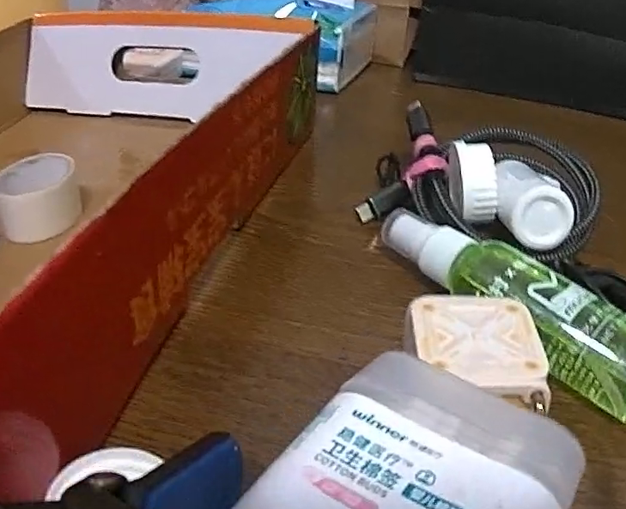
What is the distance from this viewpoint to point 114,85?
421 mm

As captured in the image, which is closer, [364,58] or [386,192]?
[386,192]

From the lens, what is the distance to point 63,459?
170 millimetres

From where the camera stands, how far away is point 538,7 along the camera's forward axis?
17.83 inches

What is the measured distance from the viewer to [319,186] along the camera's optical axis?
1.136ft

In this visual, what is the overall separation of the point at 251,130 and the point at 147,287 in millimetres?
103

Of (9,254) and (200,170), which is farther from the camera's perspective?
(9,254)

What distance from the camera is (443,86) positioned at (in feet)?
1.655

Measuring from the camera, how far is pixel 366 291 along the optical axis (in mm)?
265

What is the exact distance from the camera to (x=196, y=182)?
236mm

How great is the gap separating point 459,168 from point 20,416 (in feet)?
0.688

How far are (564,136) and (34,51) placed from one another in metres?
0.395

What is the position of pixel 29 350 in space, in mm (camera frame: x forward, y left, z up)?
(147, 72, -22)

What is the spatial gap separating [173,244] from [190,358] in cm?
4.2

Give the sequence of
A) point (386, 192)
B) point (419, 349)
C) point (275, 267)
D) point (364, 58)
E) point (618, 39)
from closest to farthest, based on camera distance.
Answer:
point (419, 349)
point (275, 267)
point (386, 192)
point (618, 39)
point (364, 58)

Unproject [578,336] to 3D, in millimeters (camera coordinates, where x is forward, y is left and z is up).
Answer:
(198, -87, -27)

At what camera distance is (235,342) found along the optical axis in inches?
9.39
